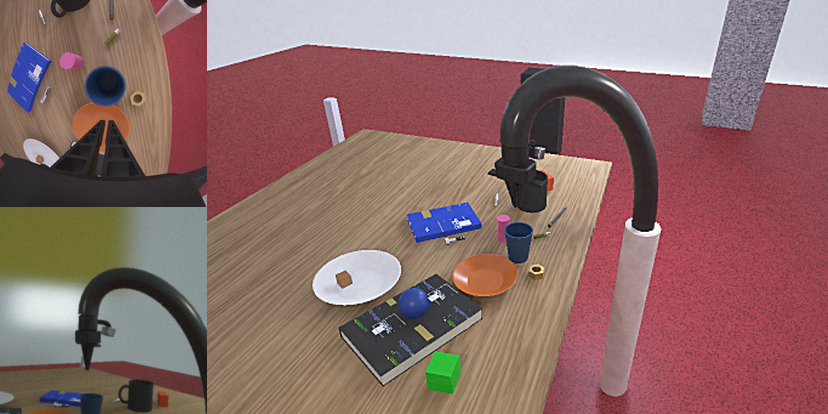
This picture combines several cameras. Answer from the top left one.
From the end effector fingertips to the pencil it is 9.6 in.
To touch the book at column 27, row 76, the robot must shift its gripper 9.1 in left, 1.9 in up and 5.3 in forward.
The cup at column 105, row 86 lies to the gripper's left.
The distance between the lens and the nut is 9.8 in.
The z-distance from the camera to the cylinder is 6.8 in.
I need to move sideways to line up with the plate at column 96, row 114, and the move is 1.7 in left.
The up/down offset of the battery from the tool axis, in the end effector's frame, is 4.7 in up.
